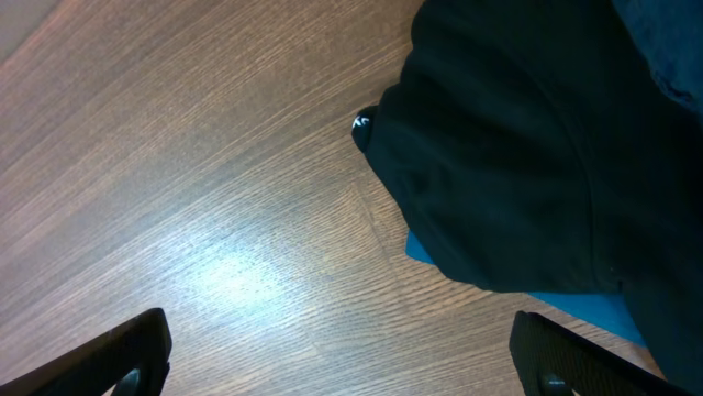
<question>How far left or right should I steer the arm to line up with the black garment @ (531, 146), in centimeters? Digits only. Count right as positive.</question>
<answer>9.6</answer>
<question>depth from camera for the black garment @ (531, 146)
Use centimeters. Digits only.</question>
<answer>18.8</answer>
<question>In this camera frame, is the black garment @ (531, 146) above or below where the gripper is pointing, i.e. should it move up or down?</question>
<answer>up</answer>
